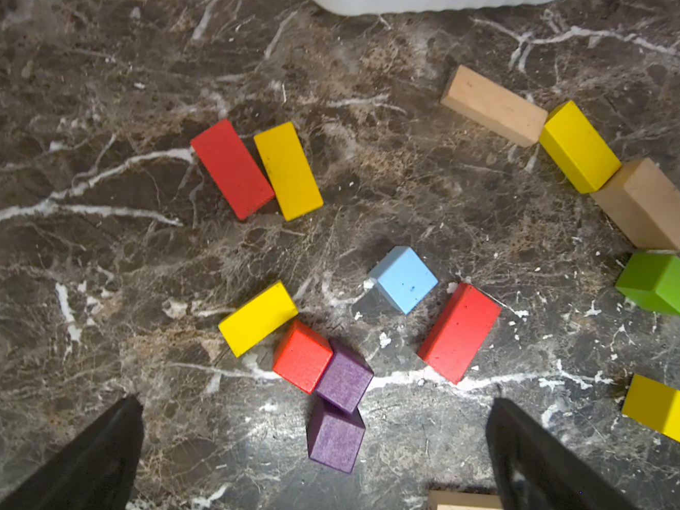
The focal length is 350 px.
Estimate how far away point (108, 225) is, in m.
0.240
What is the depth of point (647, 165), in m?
0.242
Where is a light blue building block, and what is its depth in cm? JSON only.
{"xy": [405, 278], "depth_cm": 22.4}
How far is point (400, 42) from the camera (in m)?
0.264
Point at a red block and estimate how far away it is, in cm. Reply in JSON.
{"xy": [237, 175], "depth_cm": 23.3}
